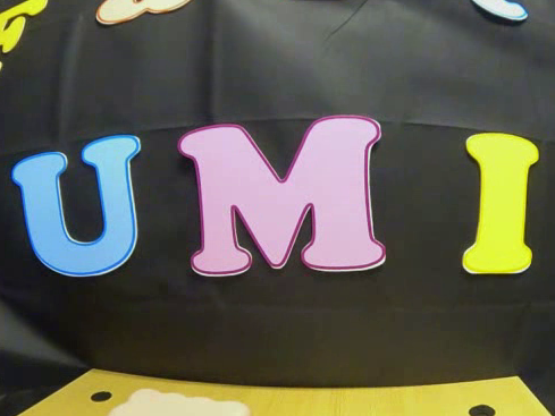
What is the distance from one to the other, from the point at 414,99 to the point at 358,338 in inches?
21.26

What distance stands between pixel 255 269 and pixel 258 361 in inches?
9.86

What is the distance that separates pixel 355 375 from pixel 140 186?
0.629m

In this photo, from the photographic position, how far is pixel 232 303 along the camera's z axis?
68.1cm

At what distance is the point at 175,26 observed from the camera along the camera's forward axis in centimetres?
63.2

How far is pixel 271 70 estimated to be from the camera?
629mm

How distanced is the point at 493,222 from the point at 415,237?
0.545 ft

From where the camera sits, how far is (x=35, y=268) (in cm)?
69.2

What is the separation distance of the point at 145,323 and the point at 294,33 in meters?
0.742

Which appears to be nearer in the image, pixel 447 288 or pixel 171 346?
pixel 447 288

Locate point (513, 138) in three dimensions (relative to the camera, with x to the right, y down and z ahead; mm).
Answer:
(460, -182, 606)

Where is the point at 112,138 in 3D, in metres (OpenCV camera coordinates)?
(-0.310, -0.164, 0.642)

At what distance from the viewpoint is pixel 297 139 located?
2.068 ft

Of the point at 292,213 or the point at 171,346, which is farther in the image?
the point at 171,346

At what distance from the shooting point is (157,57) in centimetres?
63.7

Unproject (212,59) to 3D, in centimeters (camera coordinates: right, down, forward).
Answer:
(-11.8, -32.5, 63.2)

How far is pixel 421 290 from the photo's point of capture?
0.638 metres

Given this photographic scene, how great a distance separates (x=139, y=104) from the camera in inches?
25.34

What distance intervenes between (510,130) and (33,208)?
98.9 centimetres

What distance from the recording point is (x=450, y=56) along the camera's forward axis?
0.614 m
